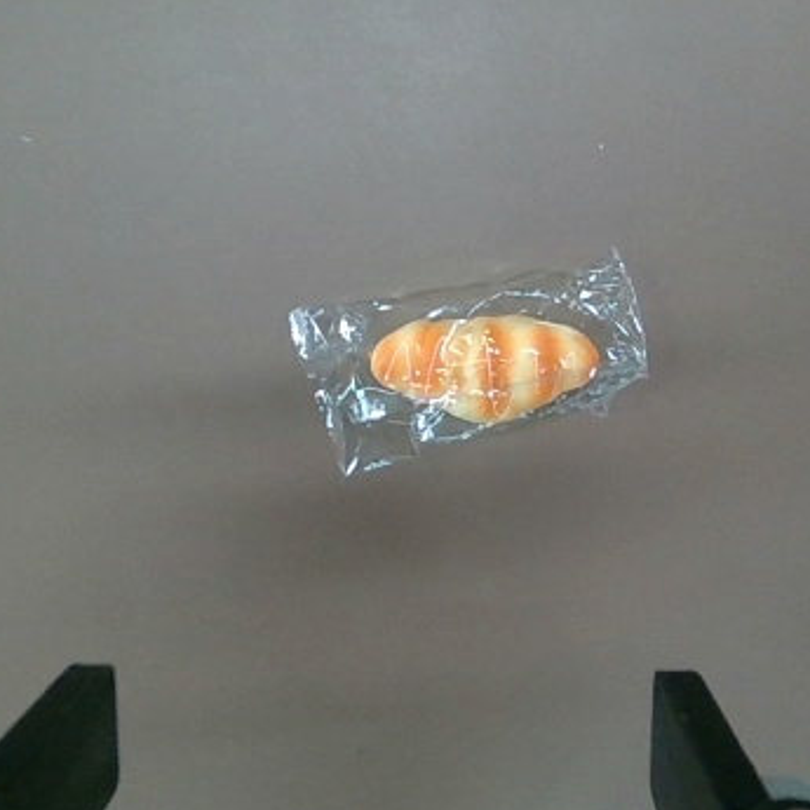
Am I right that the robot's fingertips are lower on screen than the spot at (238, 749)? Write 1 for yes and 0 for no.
0.

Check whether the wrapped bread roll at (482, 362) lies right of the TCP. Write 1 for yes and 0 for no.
1

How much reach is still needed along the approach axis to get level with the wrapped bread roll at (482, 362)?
Roughly 13.8 in ahead of the tips.

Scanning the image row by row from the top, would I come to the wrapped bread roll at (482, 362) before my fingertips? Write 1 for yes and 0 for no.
1.

